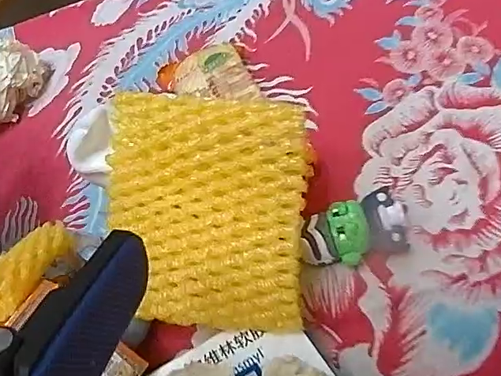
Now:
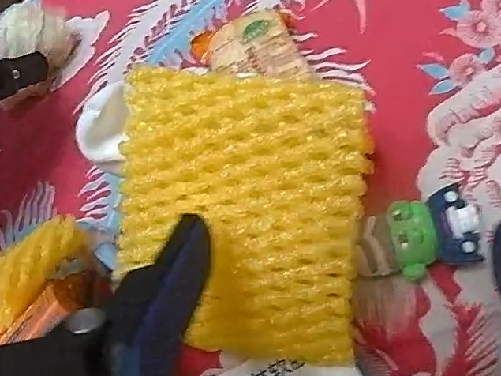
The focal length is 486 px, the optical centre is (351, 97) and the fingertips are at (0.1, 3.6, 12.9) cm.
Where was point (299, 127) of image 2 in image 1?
[252, 139]
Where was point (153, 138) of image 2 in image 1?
[135, 151]
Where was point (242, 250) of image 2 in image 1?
[209, 237]
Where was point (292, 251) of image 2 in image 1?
[250, 237]
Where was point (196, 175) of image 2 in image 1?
[170, 180]
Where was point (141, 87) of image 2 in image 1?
[124, 108]
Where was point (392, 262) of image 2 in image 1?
[333, 251]
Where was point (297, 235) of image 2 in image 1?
[253, 224]
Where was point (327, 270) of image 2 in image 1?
[278, 251]
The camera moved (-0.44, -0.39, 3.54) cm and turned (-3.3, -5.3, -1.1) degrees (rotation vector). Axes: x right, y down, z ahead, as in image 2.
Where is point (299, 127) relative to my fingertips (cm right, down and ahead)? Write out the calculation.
Same point in image 1: (252, 139)
Lens distortion: small
Corrected for the turn = (252, 139) rotated by (3.3, 5.3, 1.1) degrees = (298, 109)
Disparity in y = 109 − 127 = -18 px
Pixels from centre = 109 − 97 = 12 px
Depth = (focal length × move down − pixels from centre × move ahead) ÷ disparity = (486 × (-0.39) − 12 × 3.54) ÷ (-18) = (-189.54 − 42.48) ÷ (-18) = -232.02 ÷ (-18) = 12.9 cm
Right of the camera = (x − centre x) × depth ÷ focal length = (299 − 351) × 12.9 ÷ 486 = -1.4 cm
Down from the camera = (y − centre y) × depth ÷ focal length = (127 − 97) × 12.9 ÷ 486 = 0.8 cm
From the fingertips = (right, down, depth) − fingertips = (-1.4, 0.8, 12.9) − (0.1, 3.6, 12.9) = (-1.5, -2.8, 0.0) cm
Between the fingers? no
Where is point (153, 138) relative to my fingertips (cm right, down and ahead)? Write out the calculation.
Same point in image 1: (135, 151)
Lens distortion: too large to triangulate
Depth by eye ≈ 13.7 cm
Right of the camera ≈ -5.9 cm
Down from the camera ≈ 1.2 cm
From the fingertips = (right, down, depth) − fingertips = (-5.9, 1.2, 13.7) − (0.1, 3.6, 12.9) = (-6.0, -2.4, 0.8) cm
Between the fingers? no
